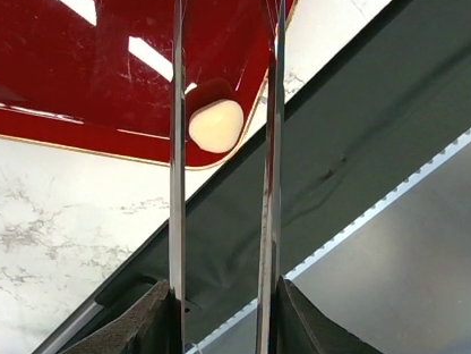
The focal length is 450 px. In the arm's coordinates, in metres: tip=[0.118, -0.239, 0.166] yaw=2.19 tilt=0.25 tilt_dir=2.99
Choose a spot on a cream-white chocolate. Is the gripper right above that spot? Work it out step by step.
Cream-white chocolate: at (216, 123)
Spot straight below the gripper: (178, 94)
Offset right in the image ≈ 0.020 m
Offset up in the image ≈ -0.012 m
Image right, in the arm's axes = (cos(yaw), sin(yaw)) = (cos(2.19), sin(2.19)) = (-0.580, 0.814)
Image up, in the arm's axes = (-sin(yaw), cos(yaw)) = (-0.814, -0.580)
Move = offset right × image right + offset up × image up = 0.020 × (-0.580, 0.814) + (-0.012) × (-0.814, -0.580) = (-0.002, 0.023) m
Target = tip + move = (0.118, -0.239) + (-0.002, 0.023) = (0.116, -0.216) m
Distance to move = √((-0.002)² + 0.023²) = 0.023 m
Lined up (within 0.02 m)? 0.023 ≥ 0.02, so no
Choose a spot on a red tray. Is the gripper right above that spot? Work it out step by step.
Red tray: at (53, 43)
Spot straight below the gripper: (178, 94)
Offset right in the image ≈ -0.065 m
Offset up in the image ≈ 0.035 m
Image right, in the arm's axes = (cos(yaw), sin(yaw)) = (cos(2.19), sin(2.19)) = (-0.580, 0.814)
Image up, in the arm's axes = (-sin(yaw), cos(yaw)) = (-0.814, -0.580)
Move = offset right × image right + offset up × image up = -0.065 × (-0.580, 0.814) + 0.035 × (-0.814, -0.580) = (0.009, -0.073) m
Target = tip + move = (0.118, -0.239) + (0.009, -0.073) = (0.127, -0.312) m
Distance to move = √(0.009² + (-0.073)²) = 0.074 m
Lined up (within 0.02 m)? 0.074 ≥ 0.02, so no
